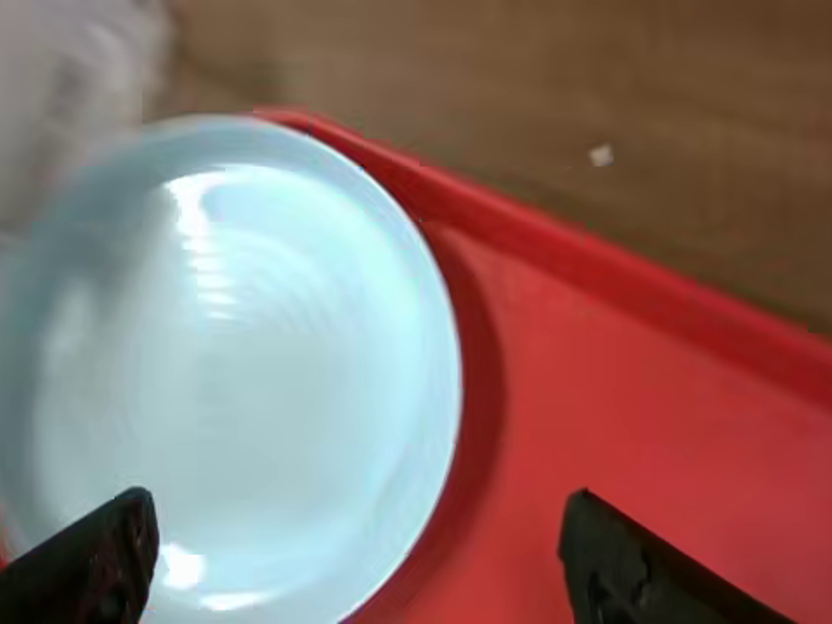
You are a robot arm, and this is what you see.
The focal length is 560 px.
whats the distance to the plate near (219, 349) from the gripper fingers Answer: Approx. 15.0 centimetres.
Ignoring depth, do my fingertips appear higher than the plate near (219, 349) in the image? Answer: No.
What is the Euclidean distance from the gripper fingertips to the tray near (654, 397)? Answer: Approx. 12.9 centimetres.
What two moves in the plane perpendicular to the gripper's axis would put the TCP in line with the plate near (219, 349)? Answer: 5.8 centimetres to the left and 4.0 centimetres down.
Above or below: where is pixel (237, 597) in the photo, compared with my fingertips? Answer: Below.
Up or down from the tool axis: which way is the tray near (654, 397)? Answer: Down.
